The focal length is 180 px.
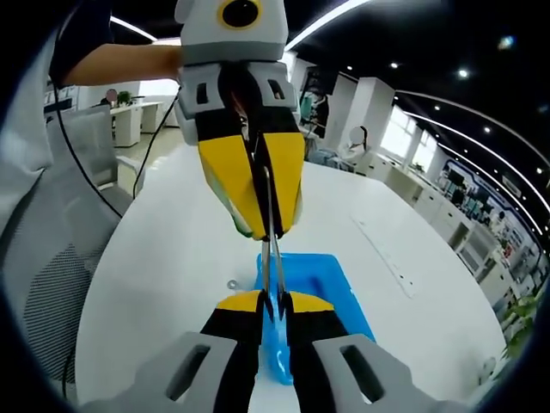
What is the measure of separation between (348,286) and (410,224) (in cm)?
60.6

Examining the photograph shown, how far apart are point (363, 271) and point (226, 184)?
353 mm

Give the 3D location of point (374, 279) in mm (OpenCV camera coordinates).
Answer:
(200, 141, 317)

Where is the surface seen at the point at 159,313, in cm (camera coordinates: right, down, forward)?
(-14.7, 12.9, 16.5)

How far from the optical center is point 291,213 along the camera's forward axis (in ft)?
0.254

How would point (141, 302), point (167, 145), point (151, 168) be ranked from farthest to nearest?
point (167, 145) > point (151, 168) > point (141, 302)

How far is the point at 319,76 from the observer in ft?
5.035

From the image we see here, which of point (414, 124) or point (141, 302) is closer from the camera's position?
point (141, 302)

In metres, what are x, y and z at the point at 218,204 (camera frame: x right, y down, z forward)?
(-0.131, -0.014, 0.396)

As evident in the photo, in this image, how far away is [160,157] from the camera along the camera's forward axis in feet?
7.122

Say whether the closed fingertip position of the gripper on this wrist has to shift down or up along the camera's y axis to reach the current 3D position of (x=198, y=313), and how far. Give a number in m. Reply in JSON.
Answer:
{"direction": "down", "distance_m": 0.069}

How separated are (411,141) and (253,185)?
6456 millimetres

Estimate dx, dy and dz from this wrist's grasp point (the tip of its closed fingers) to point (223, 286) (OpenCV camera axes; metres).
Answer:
(-0.079, 0.045, 0.109)

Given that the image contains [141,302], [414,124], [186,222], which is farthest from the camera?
[414,124]

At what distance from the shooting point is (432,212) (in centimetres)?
176.8

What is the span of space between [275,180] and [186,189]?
0.400 meters

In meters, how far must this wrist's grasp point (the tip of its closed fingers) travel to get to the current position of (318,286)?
0.171

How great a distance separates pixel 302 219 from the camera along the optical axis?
1.414 feet

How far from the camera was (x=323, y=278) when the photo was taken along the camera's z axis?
27.4cm

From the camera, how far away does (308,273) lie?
0.907ft

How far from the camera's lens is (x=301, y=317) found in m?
0.074

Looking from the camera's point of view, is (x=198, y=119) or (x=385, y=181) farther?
(x=385, y=181)

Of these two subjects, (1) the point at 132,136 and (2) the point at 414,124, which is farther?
(2) the point at 414,124

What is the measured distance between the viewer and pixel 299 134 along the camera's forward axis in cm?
8.7

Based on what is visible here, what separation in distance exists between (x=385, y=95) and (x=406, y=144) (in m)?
2.101

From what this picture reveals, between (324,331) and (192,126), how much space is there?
0.116m

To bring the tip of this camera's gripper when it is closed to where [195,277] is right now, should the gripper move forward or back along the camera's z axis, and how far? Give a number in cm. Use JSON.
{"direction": "forward", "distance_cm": 10.5}
